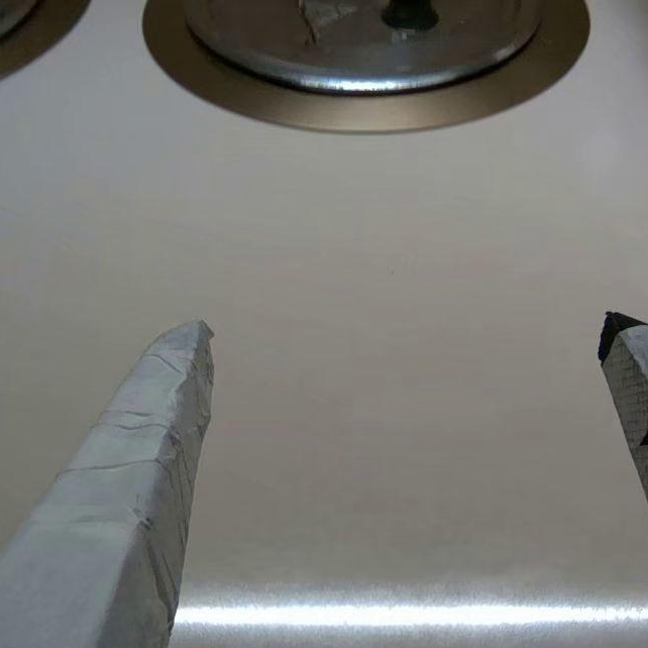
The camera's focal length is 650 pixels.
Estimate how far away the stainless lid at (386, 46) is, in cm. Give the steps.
Real size ~ 19.6 cm
Opposite edges: (209, 46), (523, 46)
Size in the image = 523 - 209 = 314 px
Distance = focal length * real size / size in the image = 650 * 19.6 / 314 = 40.6 cm
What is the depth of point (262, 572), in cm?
23.8
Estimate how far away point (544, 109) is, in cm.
38.6
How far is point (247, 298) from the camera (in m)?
0.31
